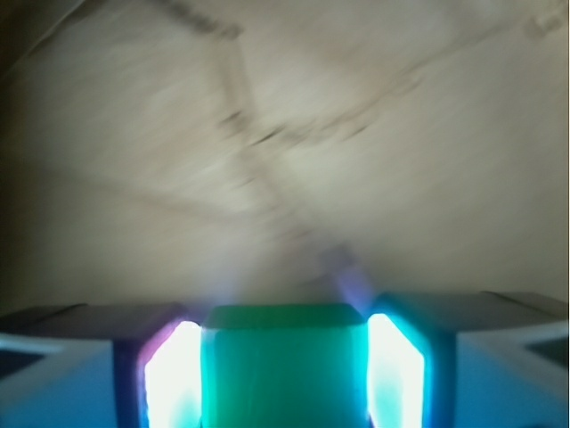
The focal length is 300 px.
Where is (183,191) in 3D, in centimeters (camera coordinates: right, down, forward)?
(-2.2, -0.7, 7.6)

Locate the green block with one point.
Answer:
[283, 366]

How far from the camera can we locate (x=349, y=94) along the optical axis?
0.235ft

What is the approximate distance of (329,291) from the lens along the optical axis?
0.073 metres

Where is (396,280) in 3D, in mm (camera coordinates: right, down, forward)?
(31, 15, 71)

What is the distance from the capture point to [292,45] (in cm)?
7.3

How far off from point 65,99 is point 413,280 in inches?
4.26

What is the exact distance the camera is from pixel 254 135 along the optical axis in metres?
0.074

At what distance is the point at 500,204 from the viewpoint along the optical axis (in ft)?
0.221

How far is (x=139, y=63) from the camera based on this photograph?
0.258 feet

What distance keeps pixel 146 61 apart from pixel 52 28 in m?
0.037

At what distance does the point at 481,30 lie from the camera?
68mm

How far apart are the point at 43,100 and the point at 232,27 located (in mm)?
61

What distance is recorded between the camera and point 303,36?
0.073 metres

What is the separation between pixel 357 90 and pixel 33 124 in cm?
9.4
